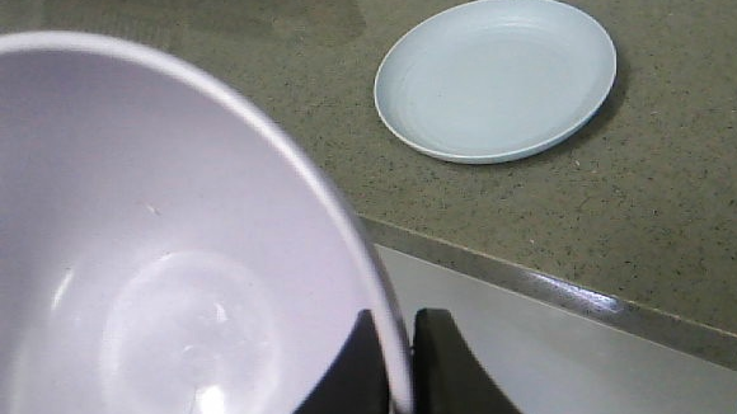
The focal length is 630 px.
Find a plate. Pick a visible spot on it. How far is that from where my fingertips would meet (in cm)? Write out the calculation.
Where the fingertips would meet: pixel (404, 354), depth ≈ 12.0 cm
Plate: pixel (492, 79), depth ≈ 61.8 cm
Forward = object depth − fingertip depth = 61.8 − 12.0 = 49.8 cm
Right of the fingertips ≈ 8.7 cm
Down from the fingertips ≈ -14.6 cm
Straight-line distance = √(forward² + right² + down²) = √(49.8² + 8.7² + (-14.6)²) = 52.6 cm
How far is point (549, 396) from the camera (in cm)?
67.9
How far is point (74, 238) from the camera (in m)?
0.158
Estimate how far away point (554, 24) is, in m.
0.633
